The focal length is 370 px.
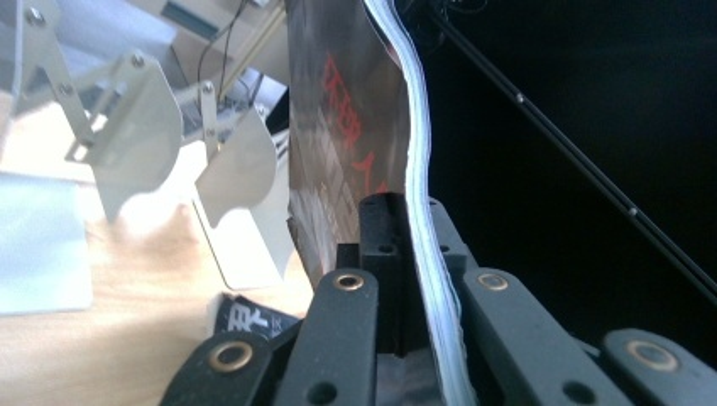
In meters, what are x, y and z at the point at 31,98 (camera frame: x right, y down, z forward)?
(-0.258, -0.082, 0.286)

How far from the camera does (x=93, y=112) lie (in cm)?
31.9

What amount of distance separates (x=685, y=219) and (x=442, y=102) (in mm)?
837

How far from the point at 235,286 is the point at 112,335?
0.448 ft

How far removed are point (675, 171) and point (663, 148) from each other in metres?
0.072

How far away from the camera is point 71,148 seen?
1.099ft

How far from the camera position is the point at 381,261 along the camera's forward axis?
80mm

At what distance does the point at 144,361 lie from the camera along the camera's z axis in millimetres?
300

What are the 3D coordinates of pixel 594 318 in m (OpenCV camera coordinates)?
(0.721, 0.356, 1.117)

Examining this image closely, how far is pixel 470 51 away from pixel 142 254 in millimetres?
1273

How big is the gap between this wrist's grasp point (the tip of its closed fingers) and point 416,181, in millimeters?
31

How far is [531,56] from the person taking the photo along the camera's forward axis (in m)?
1.197

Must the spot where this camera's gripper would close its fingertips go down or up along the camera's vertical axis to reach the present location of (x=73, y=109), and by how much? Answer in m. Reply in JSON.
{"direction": "up", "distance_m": 0.087}

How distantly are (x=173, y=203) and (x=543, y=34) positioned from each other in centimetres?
123.0

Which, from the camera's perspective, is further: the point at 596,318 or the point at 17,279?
the point at 596,318

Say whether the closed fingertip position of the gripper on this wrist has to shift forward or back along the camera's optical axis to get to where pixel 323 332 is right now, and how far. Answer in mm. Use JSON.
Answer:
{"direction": "back", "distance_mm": 55}

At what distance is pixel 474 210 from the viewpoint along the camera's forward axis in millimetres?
1336

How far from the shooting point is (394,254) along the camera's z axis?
0.081 meters

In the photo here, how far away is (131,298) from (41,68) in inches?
7.72

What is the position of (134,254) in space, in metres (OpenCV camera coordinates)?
(-0.218, 0.050, 0.354)

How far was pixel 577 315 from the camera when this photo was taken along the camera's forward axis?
1.139m

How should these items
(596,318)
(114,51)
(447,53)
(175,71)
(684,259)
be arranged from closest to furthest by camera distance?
(684,259)
(596,318)
(447,53)
(114,51)
(175,71)

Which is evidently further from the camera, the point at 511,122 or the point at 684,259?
the point at 511,122

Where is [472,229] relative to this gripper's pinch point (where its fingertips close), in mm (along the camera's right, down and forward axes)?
(402, 88, 1223)

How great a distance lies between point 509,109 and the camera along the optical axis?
1259 mm

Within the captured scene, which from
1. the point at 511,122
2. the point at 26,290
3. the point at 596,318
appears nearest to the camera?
the point at 26,290

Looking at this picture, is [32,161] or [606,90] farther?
[606,90]
